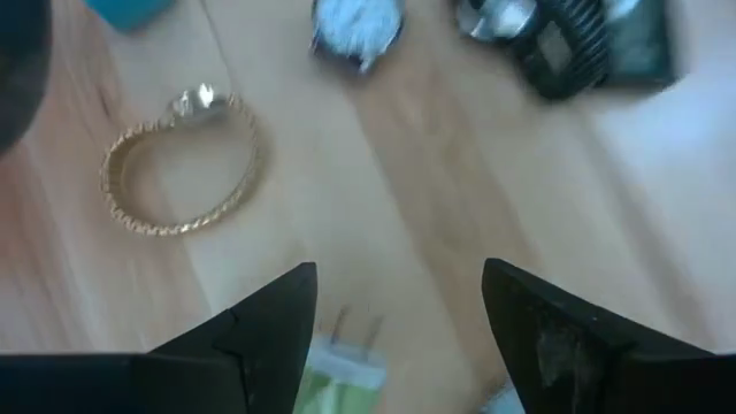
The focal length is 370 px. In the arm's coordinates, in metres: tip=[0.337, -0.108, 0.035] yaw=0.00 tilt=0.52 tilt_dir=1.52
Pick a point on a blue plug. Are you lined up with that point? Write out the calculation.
Blue plug: pixel (121, 16)
Where the gripper would land: (392, 274)
Gap right in the picture ≈ -0.112 m
Gap up in the picture ≈ 0.104 m
Picture right, in the arm's axes = (cos(yaw), sin(yaw)) = (cos(0.00), sin(0.00)) = (1.000, 0.000)
Picture up, in the arm's axes = (-sin(yaw), cos(yaw)) = (0.000, 1.000)
Move = gap right × picture right + gap up × picture up = -0.112 × (1.000, 0.000) + 0.104 × (0.000, 1.000) = (-0.112, 0.104) m
Goal = tip + move = (0.337, -0.108) + (-0.112, 0.104) = (0.225, -0.004) m
Distance to move = √((-0.112)² + 0.104²) = 0.153 m
Lined up (within 0.02 m)? 0.153 ≥ 0.02, so no
